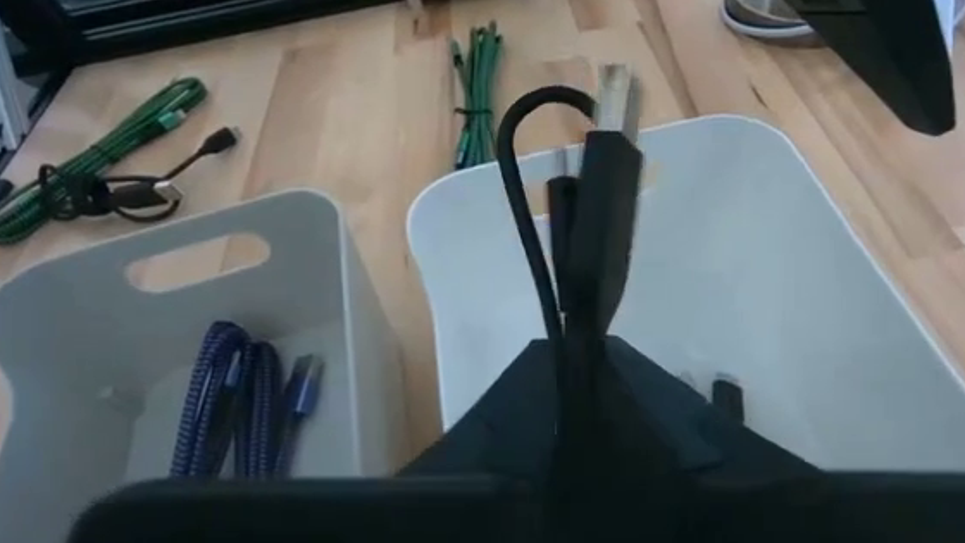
Q: Relative to my gripper, is the white container at (x=90, y=338) on the left or the right?
1: left
2: right
A: 1: left
Q: Question for the scene: gripper goes 0.07 m ahead in its facing direction — is the white container at (x=90, y=338) still beyond it?
1: Yes
2: No
A: 1: Yes
